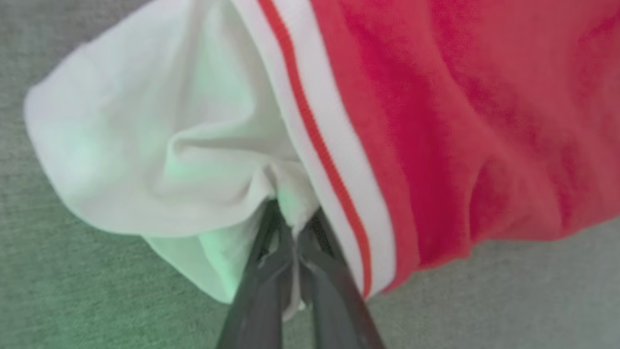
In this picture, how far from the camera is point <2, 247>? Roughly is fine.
around 0.08 meters
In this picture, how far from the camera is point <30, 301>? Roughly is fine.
around 0.09 meters
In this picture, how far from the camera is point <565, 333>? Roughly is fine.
around 0.21 meters
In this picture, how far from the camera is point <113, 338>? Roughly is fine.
around 0.10 meters
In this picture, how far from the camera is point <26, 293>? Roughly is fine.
around 0.09 meters
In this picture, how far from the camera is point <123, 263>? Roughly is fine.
around 0.09 meters
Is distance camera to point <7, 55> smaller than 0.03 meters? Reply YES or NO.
NO
